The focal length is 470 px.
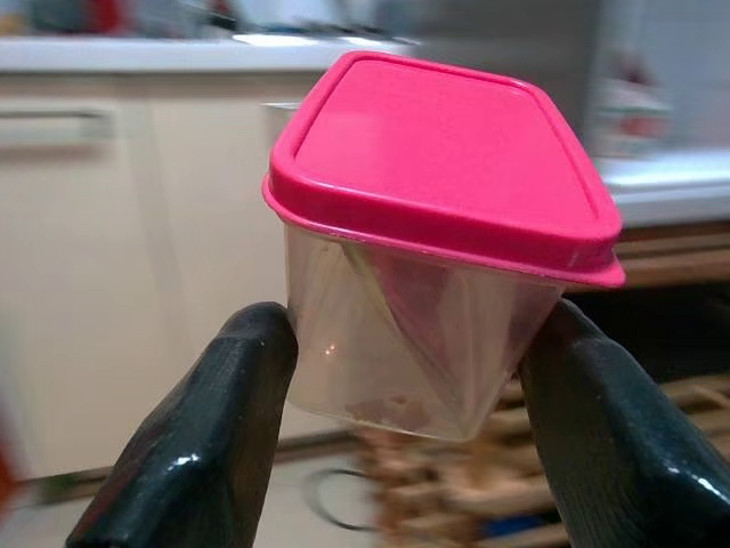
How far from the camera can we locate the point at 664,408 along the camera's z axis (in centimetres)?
6.4

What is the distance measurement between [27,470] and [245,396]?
1066 millimetres

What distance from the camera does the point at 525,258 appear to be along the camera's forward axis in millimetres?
73

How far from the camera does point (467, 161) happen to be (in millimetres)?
89

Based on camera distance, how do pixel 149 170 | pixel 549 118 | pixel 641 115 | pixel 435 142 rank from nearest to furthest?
pixel 435 142
pixel 549 118
pixel 641 115
pixel 149 170

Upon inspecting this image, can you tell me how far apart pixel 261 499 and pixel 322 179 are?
2.24 inches

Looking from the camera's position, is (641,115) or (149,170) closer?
(641,115)

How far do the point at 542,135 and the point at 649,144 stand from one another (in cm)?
39.5

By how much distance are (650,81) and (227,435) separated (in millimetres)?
482

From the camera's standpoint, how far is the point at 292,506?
2.836ft

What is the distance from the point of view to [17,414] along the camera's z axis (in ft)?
2.661

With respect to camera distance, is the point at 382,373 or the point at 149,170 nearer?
the point at 382,373

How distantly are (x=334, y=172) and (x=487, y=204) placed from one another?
2.5 cm

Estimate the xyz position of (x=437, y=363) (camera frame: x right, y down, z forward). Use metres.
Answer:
(0.015, 0.020, 0.101)

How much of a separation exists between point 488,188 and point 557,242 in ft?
0.050

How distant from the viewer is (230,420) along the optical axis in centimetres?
6.2

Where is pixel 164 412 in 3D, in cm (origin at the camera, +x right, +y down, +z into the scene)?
(-2.8, 1.9, 6.2)

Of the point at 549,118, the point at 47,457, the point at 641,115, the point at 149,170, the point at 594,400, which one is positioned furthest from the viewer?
the point at 47,457

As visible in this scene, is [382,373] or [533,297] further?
[382,373]

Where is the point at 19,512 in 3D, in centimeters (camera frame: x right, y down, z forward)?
(-63.9, 43.7, 84.1)

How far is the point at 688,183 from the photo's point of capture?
1.192ft

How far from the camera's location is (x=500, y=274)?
0.255ft

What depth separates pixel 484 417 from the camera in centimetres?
10.8
